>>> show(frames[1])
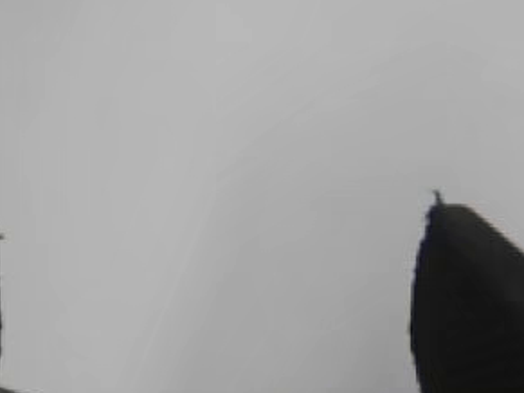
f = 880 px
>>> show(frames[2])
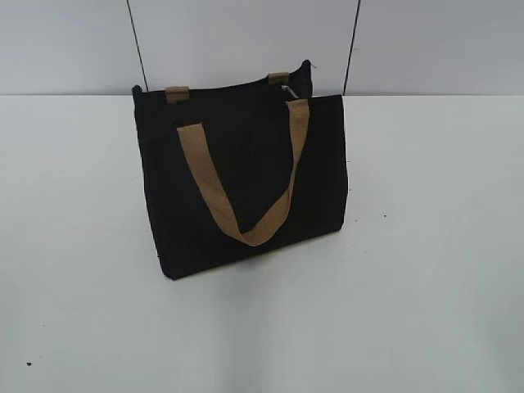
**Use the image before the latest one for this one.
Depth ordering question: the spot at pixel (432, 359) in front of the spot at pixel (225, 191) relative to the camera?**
yes

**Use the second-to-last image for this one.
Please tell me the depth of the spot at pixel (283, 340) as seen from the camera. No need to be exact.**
About 13 in from the camera.

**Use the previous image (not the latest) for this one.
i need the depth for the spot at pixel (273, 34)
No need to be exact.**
The depth is 14 in.

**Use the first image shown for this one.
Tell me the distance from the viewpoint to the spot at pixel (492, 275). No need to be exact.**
The depth is 4 in.

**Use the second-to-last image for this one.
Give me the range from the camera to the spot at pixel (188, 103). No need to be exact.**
That's 14 in.

